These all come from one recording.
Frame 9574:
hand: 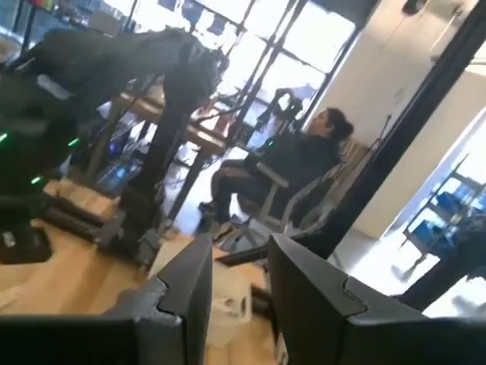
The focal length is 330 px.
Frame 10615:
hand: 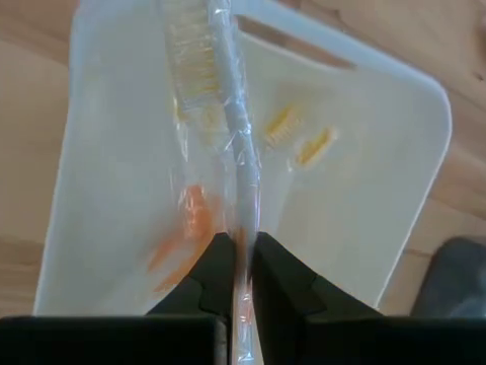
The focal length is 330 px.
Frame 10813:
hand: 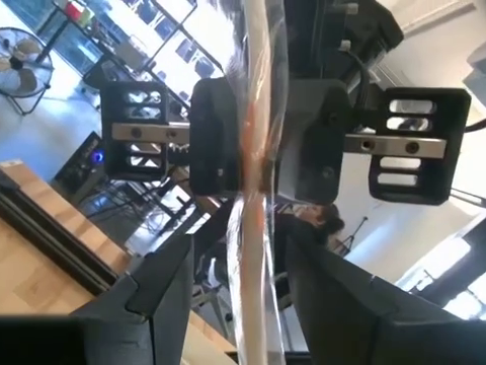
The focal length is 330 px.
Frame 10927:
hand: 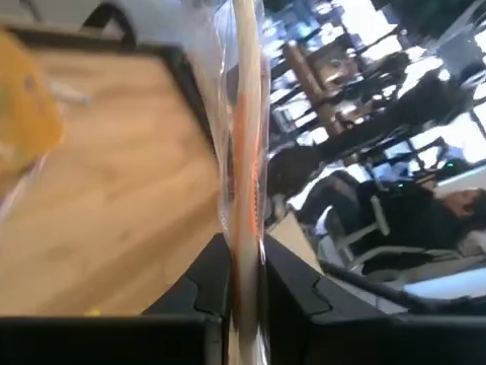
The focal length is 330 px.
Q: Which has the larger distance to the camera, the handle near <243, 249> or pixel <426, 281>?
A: Pixel <426, 281>
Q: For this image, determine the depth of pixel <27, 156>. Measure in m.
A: Roughly 0.36 meters
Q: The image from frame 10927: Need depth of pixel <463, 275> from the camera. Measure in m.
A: Roughly 4.20 meters
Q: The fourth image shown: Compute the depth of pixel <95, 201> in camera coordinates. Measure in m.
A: Roughly 0.43 meters
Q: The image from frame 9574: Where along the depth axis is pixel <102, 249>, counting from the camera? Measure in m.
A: Roughly 0.65 meters
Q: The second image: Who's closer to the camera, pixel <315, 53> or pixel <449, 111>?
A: Pixel <315, 53>
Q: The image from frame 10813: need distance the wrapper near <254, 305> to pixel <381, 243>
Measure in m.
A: Roughly 4.98 meters
